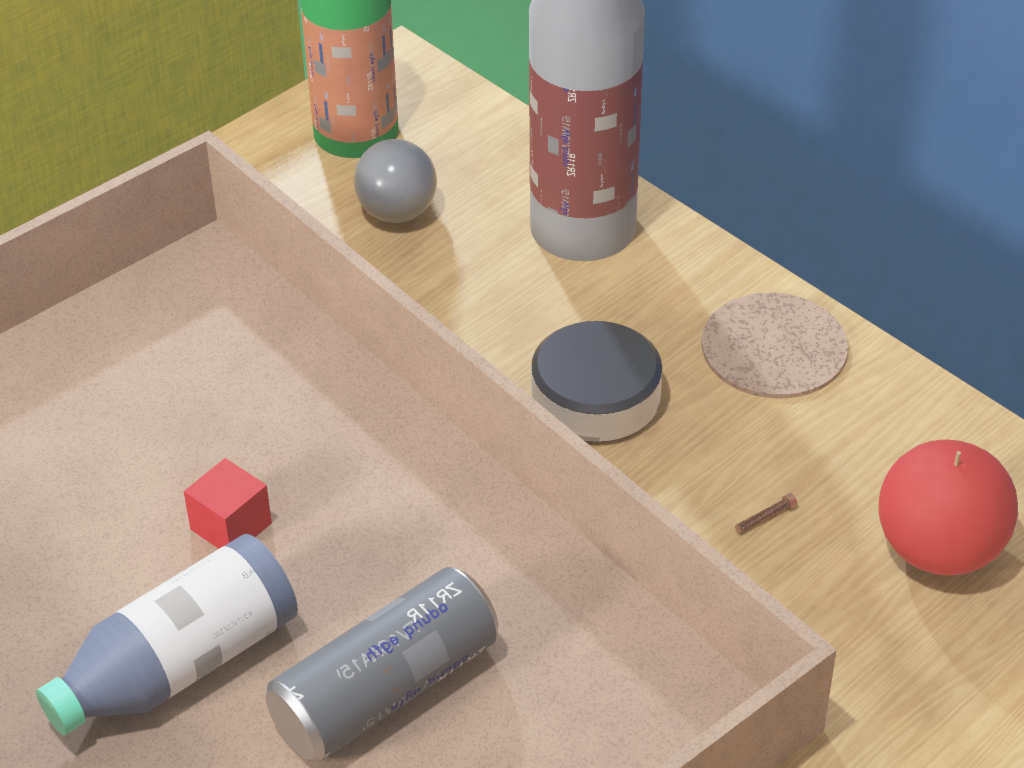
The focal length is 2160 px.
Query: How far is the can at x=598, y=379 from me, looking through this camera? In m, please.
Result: 1.39 m
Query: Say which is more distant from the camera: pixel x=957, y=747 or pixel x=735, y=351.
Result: pixel x=735, y=351
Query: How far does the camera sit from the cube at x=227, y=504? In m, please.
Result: 1.31 m
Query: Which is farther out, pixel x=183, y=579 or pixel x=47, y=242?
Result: pixel x=47, y=242
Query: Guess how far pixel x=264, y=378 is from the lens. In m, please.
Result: 1.44 m
